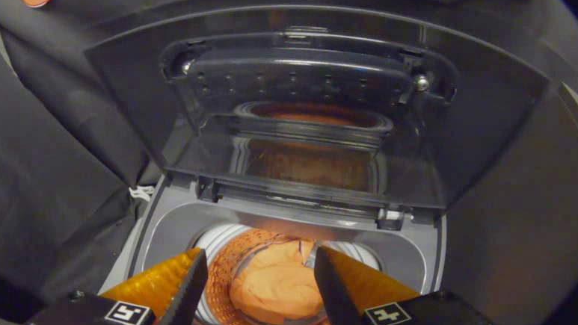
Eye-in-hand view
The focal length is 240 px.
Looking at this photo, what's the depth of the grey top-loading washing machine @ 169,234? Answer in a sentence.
Looking through the camera, the grey top-loading washing machine @ 169,234 is about 29.1 centimetres away.
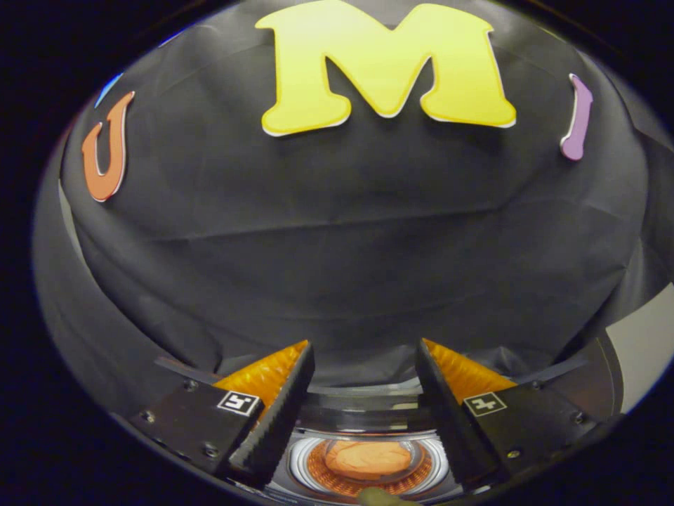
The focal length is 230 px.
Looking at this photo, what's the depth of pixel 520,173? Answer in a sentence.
Looking through the camera, pixel 520,173 is about 28.2 centimetres away.
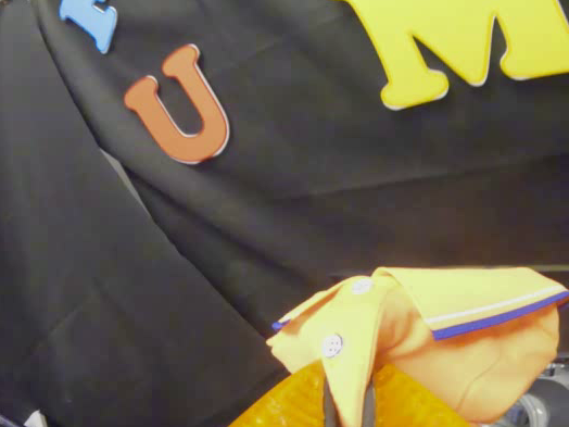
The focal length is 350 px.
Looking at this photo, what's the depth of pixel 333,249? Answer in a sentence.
Looking through the camera, pixel 333,249 is about 88.1 centimetres away.
